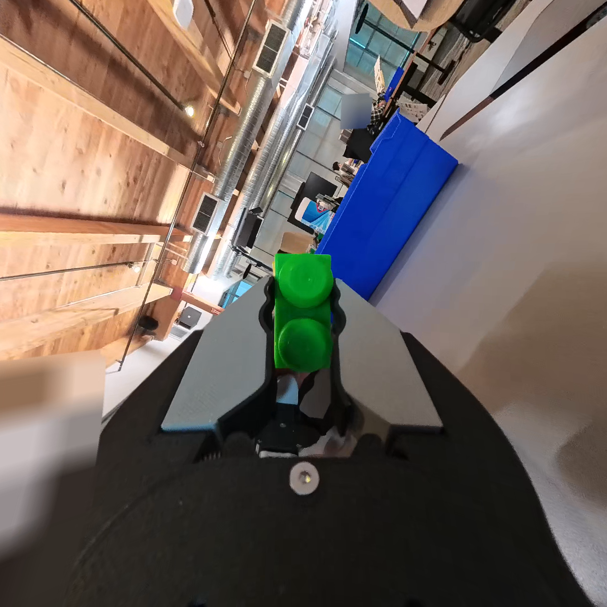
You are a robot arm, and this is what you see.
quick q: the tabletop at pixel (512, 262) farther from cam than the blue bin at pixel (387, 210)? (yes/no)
no
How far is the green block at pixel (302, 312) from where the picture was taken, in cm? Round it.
I'd estimate 13 cm.
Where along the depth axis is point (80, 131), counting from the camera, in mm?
About 2552 mm.
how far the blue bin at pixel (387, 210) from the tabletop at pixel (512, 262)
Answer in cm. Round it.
Close to 21 cm.
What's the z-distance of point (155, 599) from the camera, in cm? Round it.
Maybe 4 cm.
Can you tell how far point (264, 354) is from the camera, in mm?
Roughly 83 mm.
